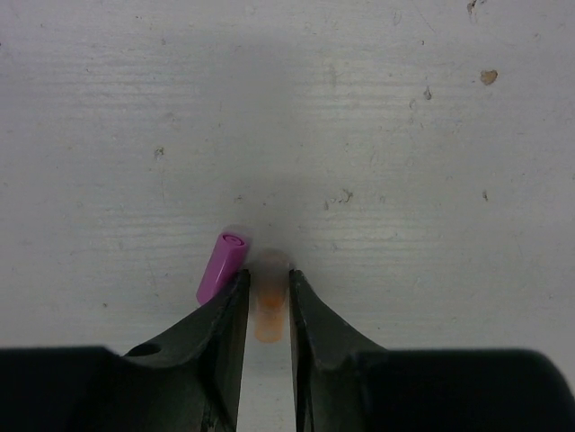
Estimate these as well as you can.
How far back from the lens is the small translucent orange pen cap seen at [268, 313] in centimetres? Just the number. -> 15.7
Tell me the distance between the small translucent orange pen cap seen at [268, 313] and the pink pen cap seen at [220, 265]. [centimetres] Just the number. -> 3.4
Work out how far the pink pen cap seen at [220, 265] is from the camera's viewpoint. [centimetres] Just the number. -> 14.0
How far off is point [517, 58] from whoever took this picture in centimetres? Just the number. -> 13.0
